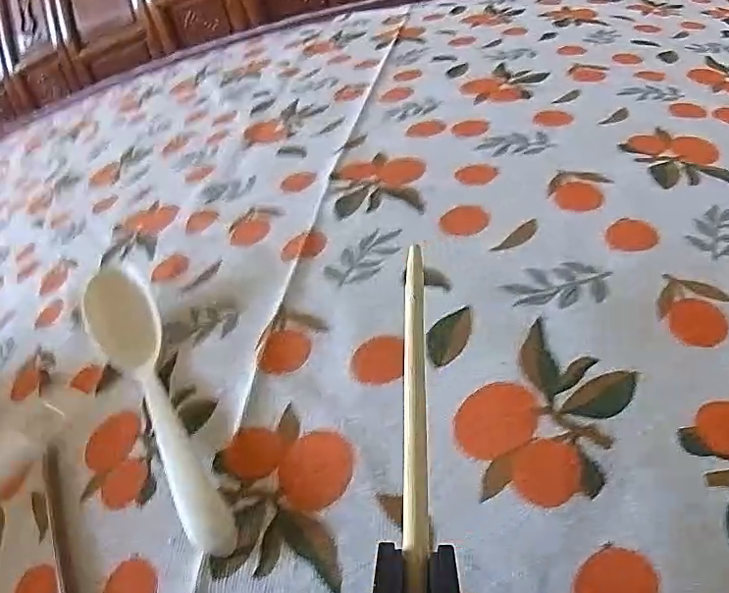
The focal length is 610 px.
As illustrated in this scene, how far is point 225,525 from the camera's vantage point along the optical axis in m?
0.15

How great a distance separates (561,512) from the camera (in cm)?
13.8

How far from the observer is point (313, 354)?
0.21m

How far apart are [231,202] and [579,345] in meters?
0.20

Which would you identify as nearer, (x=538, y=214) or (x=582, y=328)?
(x=582, y=328)

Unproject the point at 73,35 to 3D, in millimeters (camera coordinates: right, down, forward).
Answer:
(-723, -680, 1290)

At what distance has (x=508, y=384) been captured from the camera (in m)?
0.17

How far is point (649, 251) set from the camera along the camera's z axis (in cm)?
20.2

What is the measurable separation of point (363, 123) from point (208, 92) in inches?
8.40

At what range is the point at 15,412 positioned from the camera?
23.6 cm

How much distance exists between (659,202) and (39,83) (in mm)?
1606

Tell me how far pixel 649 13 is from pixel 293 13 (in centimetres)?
92.3

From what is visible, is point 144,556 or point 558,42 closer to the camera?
point 144,556

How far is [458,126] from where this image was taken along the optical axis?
0.31m

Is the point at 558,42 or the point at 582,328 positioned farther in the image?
the point at 558,42

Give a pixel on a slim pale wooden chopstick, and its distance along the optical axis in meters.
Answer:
(414,442), 0.145 meters

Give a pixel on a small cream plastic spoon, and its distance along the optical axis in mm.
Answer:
[149, 393], 207 mm

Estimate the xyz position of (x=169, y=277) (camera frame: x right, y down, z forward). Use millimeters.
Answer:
(-91, -11, 274)

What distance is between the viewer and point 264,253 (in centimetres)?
26.4
